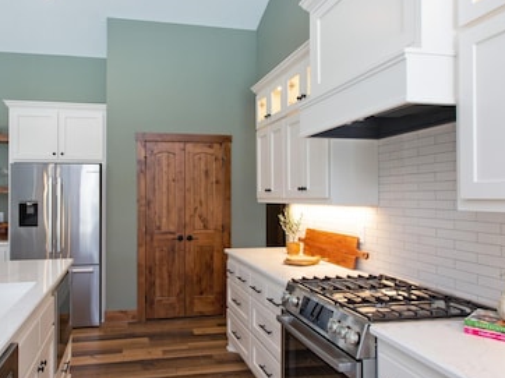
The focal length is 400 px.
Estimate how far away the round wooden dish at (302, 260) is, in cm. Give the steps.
Endpoints: (283, 260), (320, 260)
Real size ≈ 26.5 cm
Apparent size = 320 − 283 = 37 px
Distance from the camera = focal length × real size ÷ apparent size = 400 × 26.5 ÷ 37 = 286.5 cm
